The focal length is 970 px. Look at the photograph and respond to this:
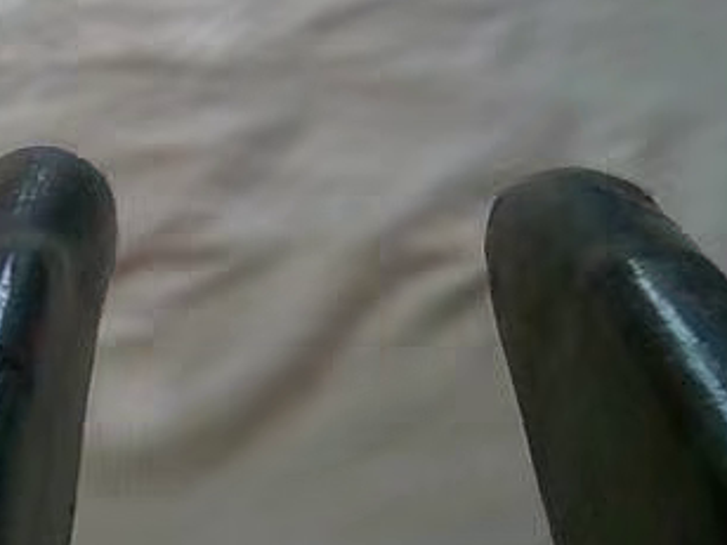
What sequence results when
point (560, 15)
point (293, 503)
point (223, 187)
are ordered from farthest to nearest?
point (560, 15), point (223, 187), point (293, 503)

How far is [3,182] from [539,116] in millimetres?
422

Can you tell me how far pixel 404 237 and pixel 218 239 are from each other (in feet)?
0.272

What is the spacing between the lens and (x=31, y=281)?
71 millimetres

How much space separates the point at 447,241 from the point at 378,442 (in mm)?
102

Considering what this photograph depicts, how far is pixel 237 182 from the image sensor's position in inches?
16.73

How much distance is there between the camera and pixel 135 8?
47.4cm

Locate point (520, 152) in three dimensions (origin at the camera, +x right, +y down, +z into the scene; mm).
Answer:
(74, -59, 471)

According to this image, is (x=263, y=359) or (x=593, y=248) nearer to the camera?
(x=593, y=248)

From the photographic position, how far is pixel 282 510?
0.350 m

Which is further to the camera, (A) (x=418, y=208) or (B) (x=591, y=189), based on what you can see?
(A) (x=418, y=208)

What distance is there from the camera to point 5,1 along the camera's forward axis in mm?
457

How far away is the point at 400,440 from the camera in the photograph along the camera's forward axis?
14.77 inches

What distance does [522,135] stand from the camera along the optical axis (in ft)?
1.570

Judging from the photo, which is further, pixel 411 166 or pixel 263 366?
pixel 411 166

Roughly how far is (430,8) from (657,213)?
0.451 meters

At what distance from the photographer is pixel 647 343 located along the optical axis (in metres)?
0.073

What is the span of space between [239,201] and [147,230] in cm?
4.4

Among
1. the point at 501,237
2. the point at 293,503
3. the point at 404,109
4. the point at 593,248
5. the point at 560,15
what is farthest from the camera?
the point at 560,15

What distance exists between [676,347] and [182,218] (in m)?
0.352

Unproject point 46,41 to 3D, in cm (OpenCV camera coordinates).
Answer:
(-15.8, -11.4, 44.7)

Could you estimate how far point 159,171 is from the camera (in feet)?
1.373

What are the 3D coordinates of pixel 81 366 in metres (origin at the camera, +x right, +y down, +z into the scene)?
(-0.027, 0.009, 0.089)
